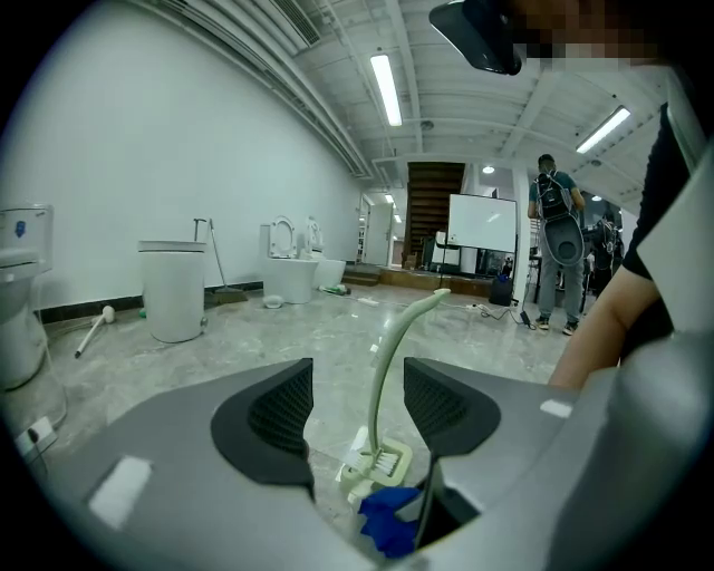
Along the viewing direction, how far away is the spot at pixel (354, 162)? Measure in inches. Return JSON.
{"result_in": 121.7}

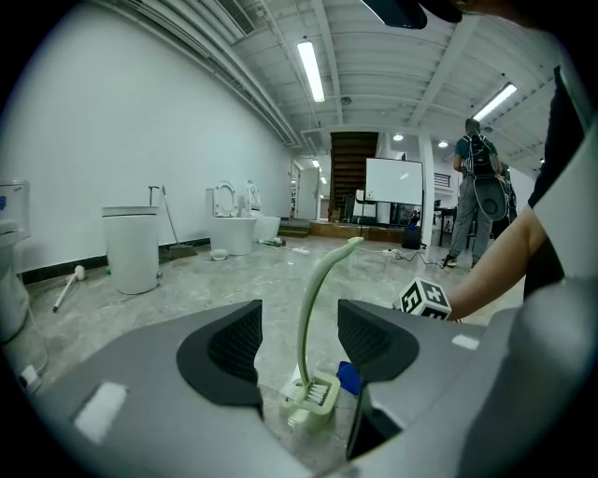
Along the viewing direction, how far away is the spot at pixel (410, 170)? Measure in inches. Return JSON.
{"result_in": 84.6}

